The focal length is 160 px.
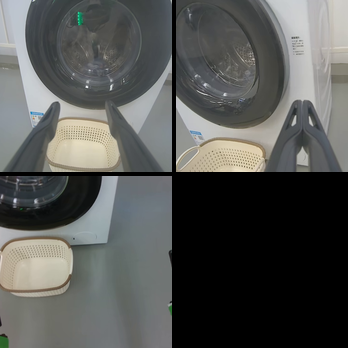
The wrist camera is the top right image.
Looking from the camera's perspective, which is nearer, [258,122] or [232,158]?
[258,122]

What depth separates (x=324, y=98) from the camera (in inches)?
21.14

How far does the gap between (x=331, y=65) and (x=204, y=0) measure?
893 millimetres

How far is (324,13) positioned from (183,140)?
0.866 meters

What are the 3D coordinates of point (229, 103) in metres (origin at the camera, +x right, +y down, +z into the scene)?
(-0.095, 0.052, 0.528)

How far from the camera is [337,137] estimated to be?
63.7 centimetres

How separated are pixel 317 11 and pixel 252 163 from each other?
53.9cm

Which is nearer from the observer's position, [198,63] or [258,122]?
[258,122]

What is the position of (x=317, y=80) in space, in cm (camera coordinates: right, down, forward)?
(14.6, -1.4, 41.1)

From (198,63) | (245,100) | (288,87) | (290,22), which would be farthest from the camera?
(198,63)

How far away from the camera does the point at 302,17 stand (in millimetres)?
326

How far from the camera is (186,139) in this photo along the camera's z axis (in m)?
0.890

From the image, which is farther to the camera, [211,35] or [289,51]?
[211,35]

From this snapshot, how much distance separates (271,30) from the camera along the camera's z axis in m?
0.335

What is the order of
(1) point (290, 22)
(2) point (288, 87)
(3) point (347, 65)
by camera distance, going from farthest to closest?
(3) point (347, 65)
(2) point (288, 87)
(1) point (290, 22)

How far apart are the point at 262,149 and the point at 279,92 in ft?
0.756

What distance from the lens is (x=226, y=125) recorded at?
0.554 m

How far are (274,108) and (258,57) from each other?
0.136 m

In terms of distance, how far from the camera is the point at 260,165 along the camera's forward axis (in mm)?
502

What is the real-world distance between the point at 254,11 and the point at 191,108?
410 mm

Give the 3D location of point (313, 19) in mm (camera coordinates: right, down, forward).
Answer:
(118, -154, 354)

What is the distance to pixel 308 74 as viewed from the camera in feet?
1.241

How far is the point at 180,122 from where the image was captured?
1.040 meters
